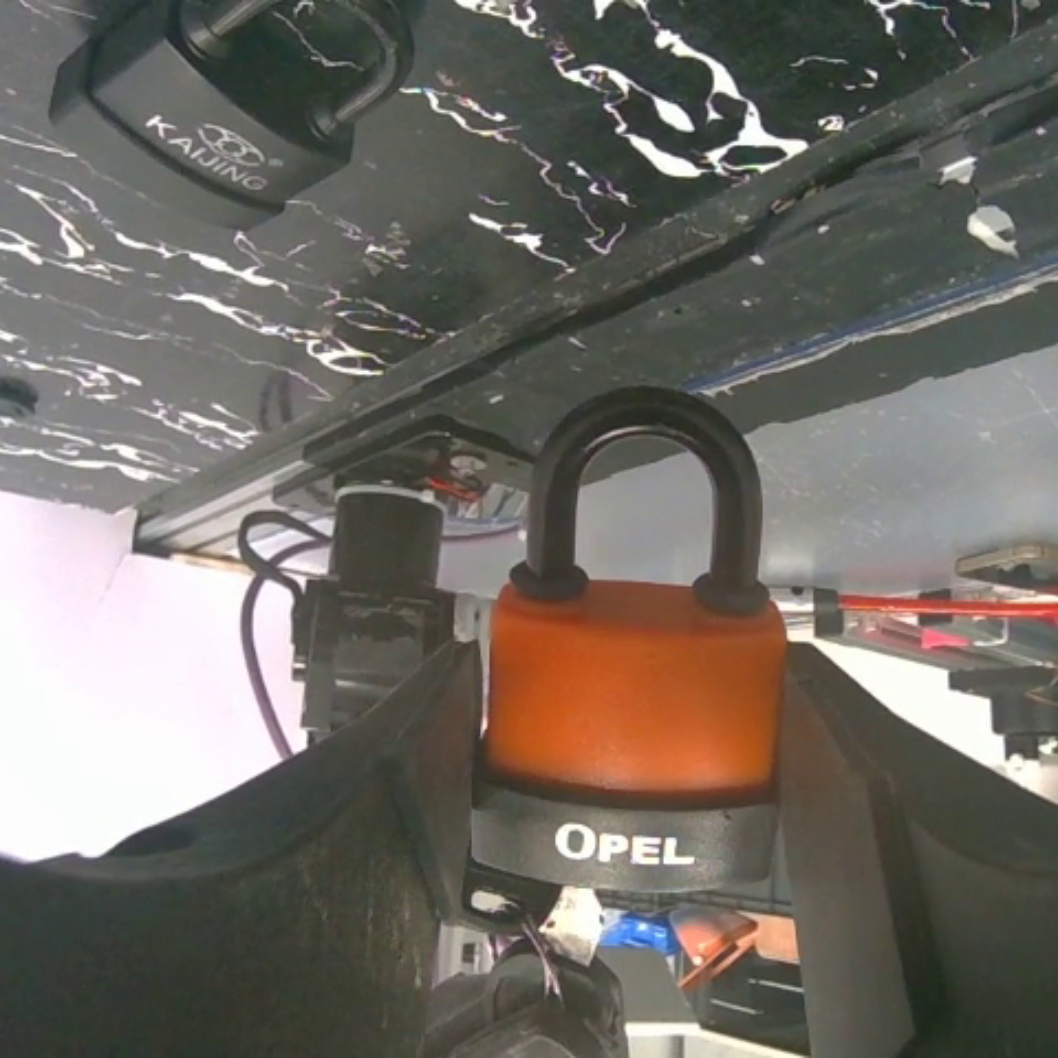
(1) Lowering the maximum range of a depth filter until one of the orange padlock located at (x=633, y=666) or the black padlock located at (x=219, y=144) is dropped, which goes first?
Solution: the black padlock
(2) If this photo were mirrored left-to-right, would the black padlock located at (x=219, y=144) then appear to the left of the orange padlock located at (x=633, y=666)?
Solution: no
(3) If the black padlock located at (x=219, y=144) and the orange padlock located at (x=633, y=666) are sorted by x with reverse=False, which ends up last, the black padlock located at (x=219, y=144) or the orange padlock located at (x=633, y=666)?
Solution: the orange padlock
